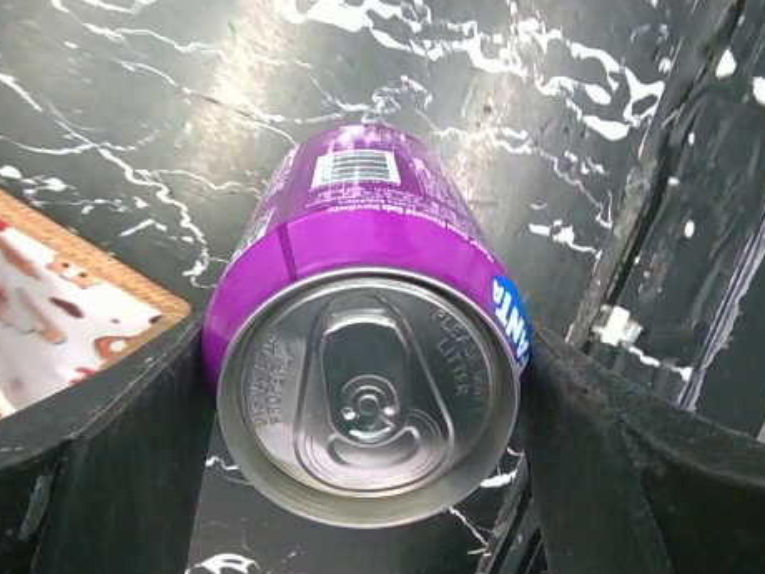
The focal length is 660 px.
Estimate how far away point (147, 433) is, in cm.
10.3
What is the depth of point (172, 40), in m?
0.324
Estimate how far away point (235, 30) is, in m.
0.327
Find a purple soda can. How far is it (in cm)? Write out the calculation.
Location: (366, 336)
Edge pixels: (229, 263), (516, 406)
Apparent size = √((516 − 229)² + (406 − 263)²) = 321 px
Actual size ≈ 6.2 cm
Distance from the camera = focal length × actual size ÷ apparent size = 660 × 6.2 ÷ 321 = 12.7 cm
